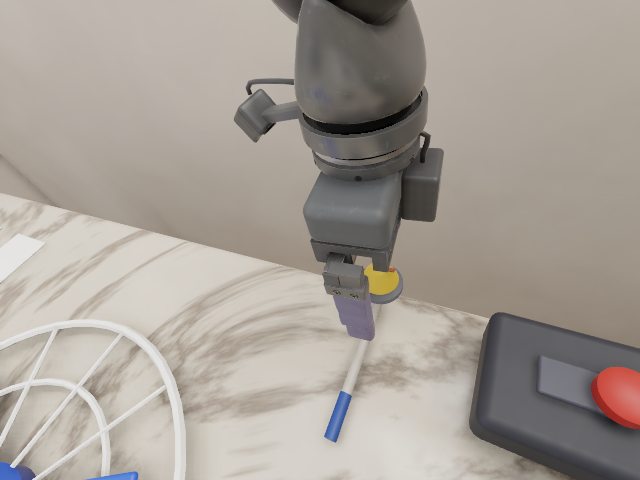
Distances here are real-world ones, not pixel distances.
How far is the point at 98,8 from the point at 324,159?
2.230 ft

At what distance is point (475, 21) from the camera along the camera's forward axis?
37.7 cm

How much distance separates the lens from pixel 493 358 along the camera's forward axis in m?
0.257

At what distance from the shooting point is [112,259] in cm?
49.8

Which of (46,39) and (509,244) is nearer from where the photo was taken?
(509,244)

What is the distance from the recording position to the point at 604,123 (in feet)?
1.318

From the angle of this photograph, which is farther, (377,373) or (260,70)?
(260,70)

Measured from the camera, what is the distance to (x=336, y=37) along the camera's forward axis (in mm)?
117

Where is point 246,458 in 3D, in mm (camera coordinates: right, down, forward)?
(-66, 196, 288)

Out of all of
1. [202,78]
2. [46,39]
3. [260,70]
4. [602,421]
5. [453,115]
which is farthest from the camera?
[46,39]

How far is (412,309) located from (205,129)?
1.959 feet

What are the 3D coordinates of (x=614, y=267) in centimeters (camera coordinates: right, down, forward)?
(50.9, 4.7, 55.5)

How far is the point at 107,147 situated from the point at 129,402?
2.804ft

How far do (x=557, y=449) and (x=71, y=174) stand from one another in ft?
4.971

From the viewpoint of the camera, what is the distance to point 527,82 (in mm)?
402

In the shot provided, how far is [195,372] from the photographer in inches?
13.82

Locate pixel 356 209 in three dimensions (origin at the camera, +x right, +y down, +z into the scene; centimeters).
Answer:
(1.9, -1.5, 16.3)

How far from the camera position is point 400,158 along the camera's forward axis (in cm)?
16.9

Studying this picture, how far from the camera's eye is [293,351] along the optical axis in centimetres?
34.5

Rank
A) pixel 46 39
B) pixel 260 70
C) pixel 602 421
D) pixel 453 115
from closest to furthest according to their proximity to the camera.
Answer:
1. pixel 602 421
2. pixel 453 115
3. pixel 260 70
4. pixel 46 39

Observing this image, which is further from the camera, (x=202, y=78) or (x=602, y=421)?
(x=202, y=78)

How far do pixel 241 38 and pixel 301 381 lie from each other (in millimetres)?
511

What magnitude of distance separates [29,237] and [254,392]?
54.2 cm
